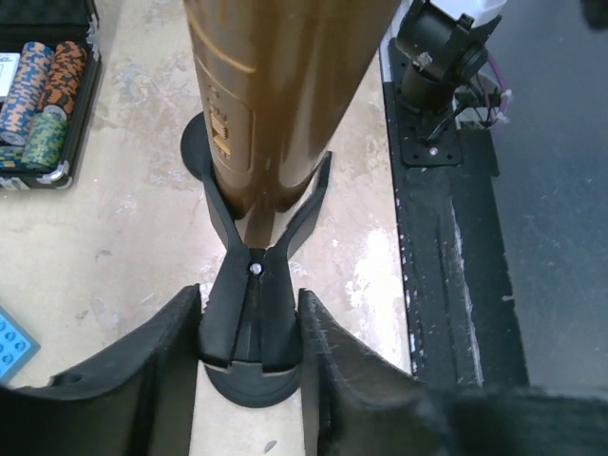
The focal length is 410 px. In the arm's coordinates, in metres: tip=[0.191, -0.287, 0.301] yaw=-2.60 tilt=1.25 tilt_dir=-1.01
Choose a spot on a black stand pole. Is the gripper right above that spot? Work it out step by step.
Black stand pole: pixel (250, 342)
Where the gripper would land: (250, 298)
Offset right in the picture ≈ 0.002 m
Offset up in the picture ≈ -0.019 m
Picture right, in the arm's axes = (cos(yaw), sin(yaw)) = (cos(-2.60), sin(-2.60)) = (-0.857, -0.516)
Picture up, in the arm's axes = (-sin(yaw), cos(yaw)) = (0.516, -0.857)
Move = offset right · picture right + offset up · picture up = 0.002 · (-0.857, -0.516) + (-0.019) · (0.516, -0.857) = (-0.012, 0.015) m
New position = tip + move = (0.191, -0.287) + (-0.012, 0.015) = (0.179, -0.272) m
Length of the move = √((-0.012)² + 0.015²) = 0.019 m
Lined up (within 0.02 m)? 0.019 < 0.02, so yes
